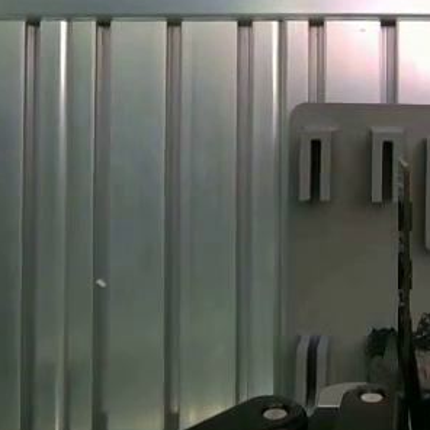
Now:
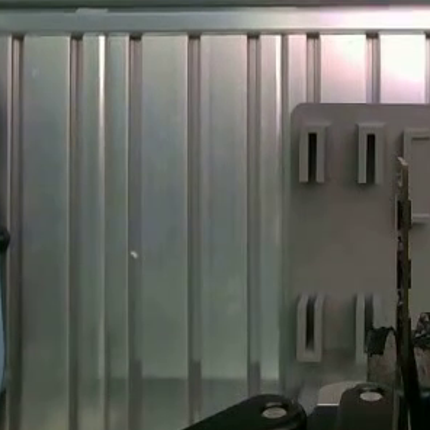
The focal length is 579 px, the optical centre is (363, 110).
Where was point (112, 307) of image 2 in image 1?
[73, 347]
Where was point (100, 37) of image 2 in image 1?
[62, 22]
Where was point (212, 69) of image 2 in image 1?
[196, 61]
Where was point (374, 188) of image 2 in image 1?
[389, 207]
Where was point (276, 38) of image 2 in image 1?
[273, 25]
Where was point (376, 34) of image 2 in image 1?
[393, 20]
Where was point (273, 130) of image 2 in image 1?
[268, 135]
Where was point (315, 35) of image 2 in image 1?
[320, 22]
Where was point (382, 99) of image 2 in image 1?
[400, 99]
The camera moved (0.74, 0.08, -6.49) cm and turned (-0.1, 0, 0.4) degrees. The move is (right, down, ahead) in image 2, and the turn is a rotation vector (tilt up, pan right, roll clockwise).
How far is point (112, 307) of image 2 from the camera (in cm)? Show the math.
Same point in image 1: (73, 347)
Lens distortion: too large to triangulate
Depth ≈ 37.8 cm
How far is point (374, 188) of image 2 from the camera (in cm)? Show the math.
Same point in image 1: (389, 207)
Lens distortion: small
Corrected for the turn = (389, 207) rotated by (0.1, 0, -0.4) degrees = (390, 206)
Parallax in y = 206 − 188 = 18 px
Pixels from centre = 206 − 110 = 96 px
Depth = (focal length × move down − pixels from centre × move ahead) / parallax = (579 × 0.08 − 96 × (-6.49)) / 18 = (46.32 − (-623.04)) / 18 = 669.36 / 18 = 37.2 cm
